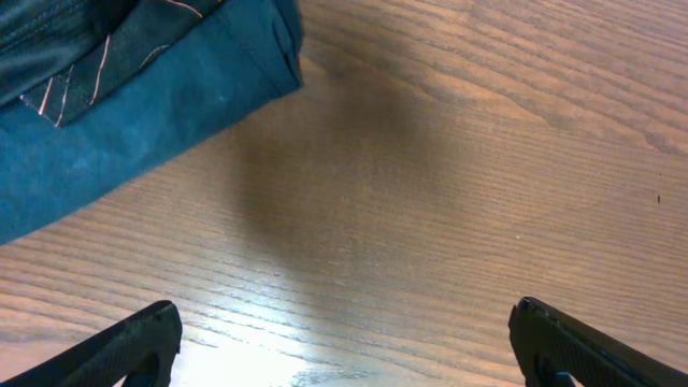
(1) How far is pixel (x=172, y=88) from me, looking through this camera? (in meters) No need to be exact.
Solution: Roughly 0.17 m from the viewpoint.
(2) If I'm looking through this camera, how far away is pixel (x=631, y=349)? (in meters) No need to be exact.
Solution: Maybe 0.06 m.
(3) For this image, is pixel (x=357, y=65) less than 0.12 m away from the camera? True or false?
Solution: false
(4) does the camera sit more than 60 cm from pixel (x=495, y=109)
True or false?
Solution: false
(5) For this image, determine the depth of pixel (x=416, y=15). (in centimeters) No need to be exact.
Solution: About 24 cm.
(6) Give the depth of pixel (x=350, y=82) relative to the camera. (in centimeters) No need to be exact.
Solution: 23 cm from the camera.
